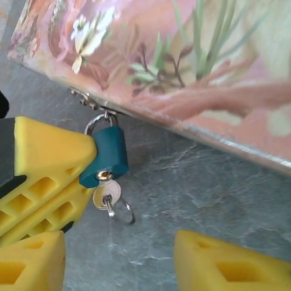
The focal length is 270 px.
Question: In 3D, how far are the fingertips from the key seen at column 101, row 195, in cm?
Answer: 4.3 centimeters

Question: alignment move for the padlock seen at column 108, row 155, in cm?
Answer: 0.5 centimeters left, 1.2 centimeters up

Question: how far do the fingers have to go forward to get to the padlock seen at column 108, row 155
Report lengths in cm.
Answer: 4.1 centimeters

